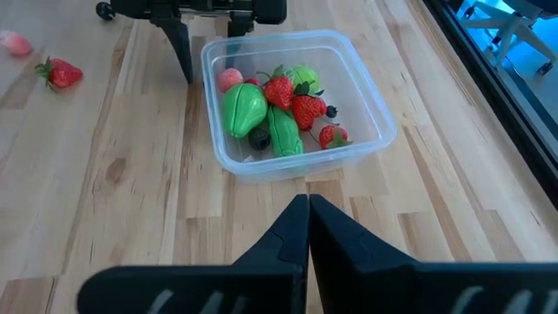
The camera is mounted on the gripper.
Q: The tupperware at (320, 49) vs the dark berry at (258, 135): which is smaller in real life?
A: the dark berry
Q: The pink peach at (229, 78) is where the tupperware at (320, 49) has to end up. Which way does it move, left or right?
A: left
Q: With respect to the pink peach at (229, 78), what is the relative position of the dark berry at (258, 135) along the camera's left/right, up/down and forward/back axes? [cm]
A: right: 3.3 centimetres, down: 6.5 centimetres, back: 0.5 centimetres
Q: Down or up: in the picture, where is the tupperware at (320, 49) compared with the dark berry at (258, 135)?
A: up
